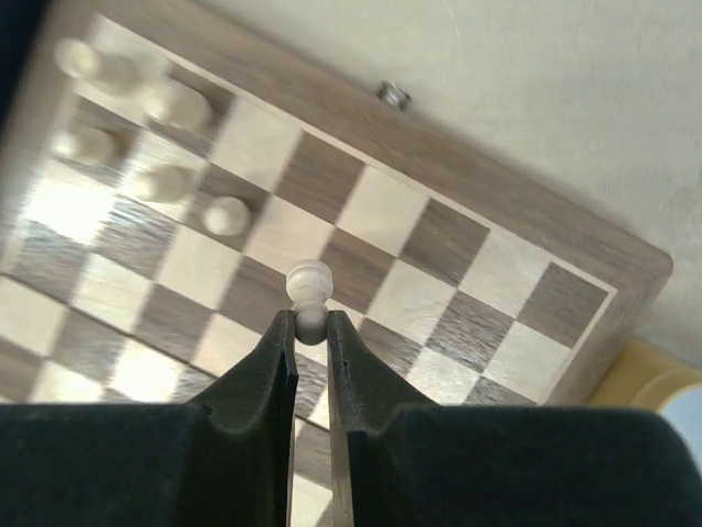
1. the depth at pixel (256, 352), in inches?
Pixel (256, 352) sits about 4.1 in away.
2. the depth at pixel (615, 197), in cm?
Roughly 23.8 cm.
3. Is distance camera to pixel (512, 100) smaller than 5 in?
no
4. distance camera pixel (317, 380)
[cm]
Approximately 22.1 cm.
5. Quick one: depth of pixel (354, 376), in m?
It's 0.091 m away.
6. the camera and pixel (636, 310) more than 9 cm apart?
yes
